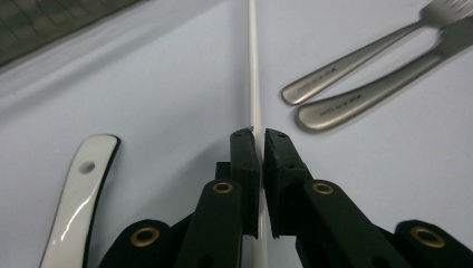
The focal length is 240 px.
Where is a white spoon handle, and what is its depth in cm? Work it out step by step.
Location: (78, 195)
Edges: (61, 196), (94, 206)
Span in the image = √((94 - 61)² + (206 - 196)²) = 34 px
Real span ≈ 1.5 cm
Depth = focal length · real span / span in the image = 240 · 1.5 / 34 = 10.6 cm
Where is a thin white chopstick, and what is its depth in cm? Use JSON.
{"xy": [253, 67], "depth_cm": 14.4}
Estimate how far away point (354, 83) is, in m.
0.146
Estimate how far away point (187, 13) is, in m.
0.160
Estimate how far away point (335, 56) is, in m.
0.154
